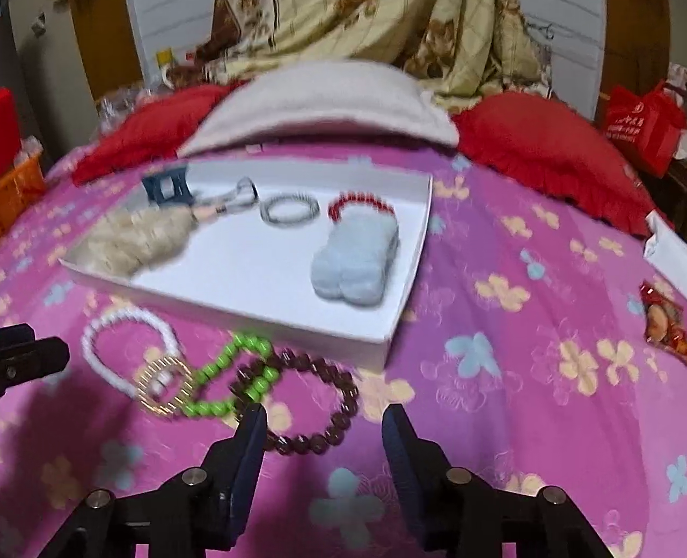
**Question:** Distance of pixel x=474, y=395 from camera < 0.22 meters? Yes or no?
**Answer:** yes

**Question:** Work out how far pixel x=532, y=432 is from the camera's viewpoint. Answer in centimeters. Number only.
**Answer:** 15.5

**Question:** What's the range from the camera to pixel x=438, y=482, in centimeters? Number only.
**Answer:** 7.0

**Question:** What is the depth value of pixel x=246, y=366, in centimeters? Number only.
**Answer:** 18.3

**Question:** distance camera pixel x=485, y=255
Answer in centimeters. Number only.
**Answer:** 27.1

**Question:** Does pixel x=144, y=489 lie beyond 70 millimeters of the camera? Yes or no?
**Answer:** yes

